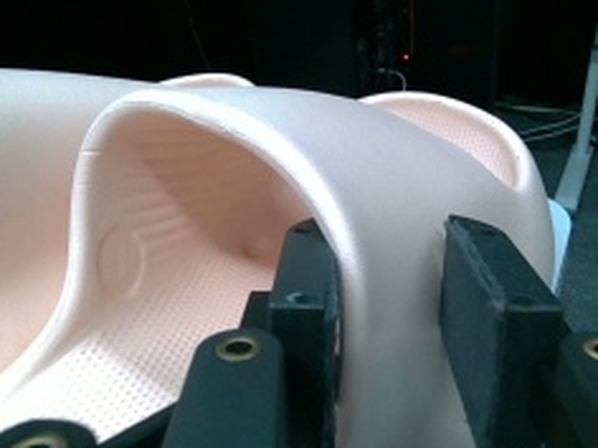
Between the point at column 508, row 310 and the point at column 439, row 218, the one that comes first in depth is the point at column 508, row 310.
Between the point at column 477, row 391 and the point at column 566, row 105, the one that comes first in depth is the point at column 477, row 391.
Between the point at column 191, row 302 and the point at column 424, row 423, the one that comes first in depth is the point at column 424, row 423.
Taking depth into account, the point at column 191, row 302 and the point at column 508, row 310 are 0.12m apart.
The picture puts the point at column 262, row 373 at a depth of 0.07m.
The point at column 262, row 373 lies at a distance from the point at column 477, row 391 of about 0.03m.
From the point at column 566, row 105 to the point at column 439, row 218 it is 2.12m.
